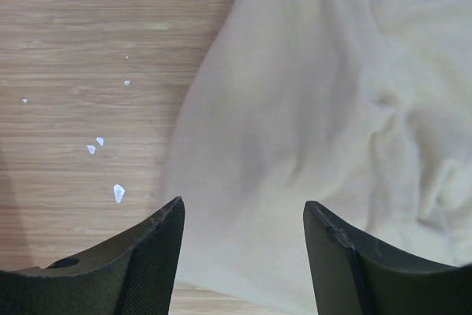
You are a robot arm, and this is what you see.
Input: What's the straight-line gap from fingertip to the tan cloth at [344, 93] (m)?
Output: 0.131
